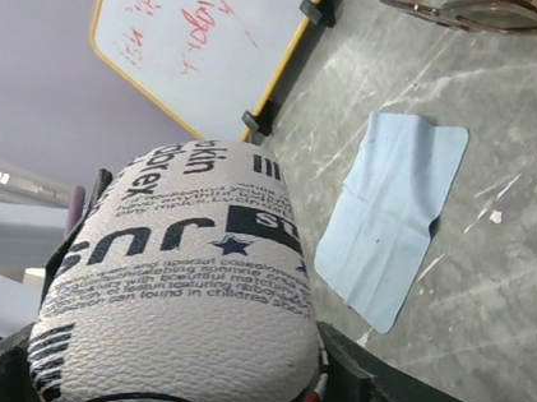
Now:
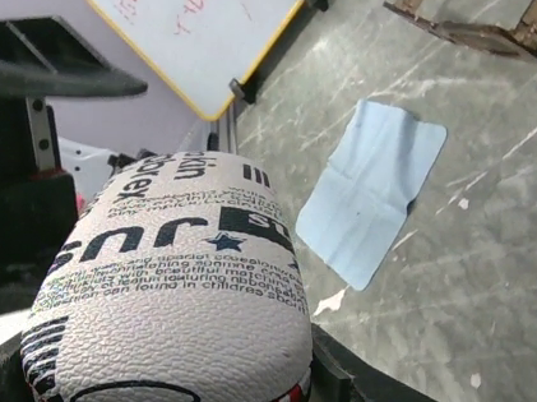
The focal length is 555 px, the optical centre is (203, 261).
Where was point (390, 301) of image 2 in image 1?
[420, 345]
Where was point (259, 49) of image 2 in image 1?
[269, 76]
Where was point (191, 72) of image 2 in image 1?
[203, 109]
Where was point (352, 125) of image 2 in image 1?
[366, 141]
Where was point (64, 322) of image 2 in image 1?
moved
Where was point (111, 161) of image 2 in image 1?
hidden
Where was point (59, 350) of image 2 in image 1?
moved
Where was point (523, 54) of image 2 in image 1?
out of view
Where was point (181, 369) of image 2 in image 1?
moved
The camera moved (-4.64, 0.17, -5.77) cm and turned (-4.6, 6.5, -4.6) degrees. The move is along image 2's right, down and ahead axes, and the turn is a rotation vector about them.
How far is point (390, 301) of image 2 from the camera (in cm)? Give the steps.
In image 1: (420, 345)
Lens distortion: small
Corrected for the turn = (420, 345) rotated by (4.6, -6.5, 4.6) degrees = (343, 312)
Disparity in x = 343 - 390 = -47 px
Pixels from centre = 343 - 203 = 140 px
Depth = (focal length * move right - pixels from centre * move ahead) / disparity = (555 * (-4.64) - 140 * (-5.77)) / (-47) = (-2575.2 - (-807.8)) / (-47) = -1767.4 / (-47) = 37.6 cm
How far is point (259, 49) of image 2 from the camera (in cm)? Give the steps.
In image 1: (269, 76)
Lens distortion: small
Corrected for the turn = (269, 76) rotated by (4.6, -6.5, 4.6) degrees = (224, 30)
Disparity in x = 224 - 259 = -35 px
Pixels from centre = 224 - 203 = 21 px
Depth = (focal length * move right - pixels from centre * move ahead) / disparity = (555 * (-4.64) - 21 * (-5.77)) / (-35) = (-2575.2 - (-121.17)) / (-35) = -2454.03 / (-35) = 70.1 cm
